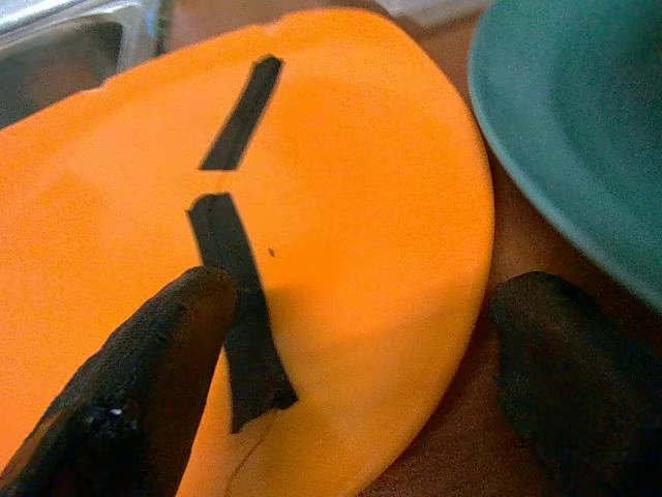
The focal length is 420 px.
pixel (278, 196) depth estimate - 15 cm
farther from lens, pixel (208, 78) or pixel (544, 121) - pixel (208, 78)
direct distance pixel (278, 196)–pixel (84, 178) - 10 cm
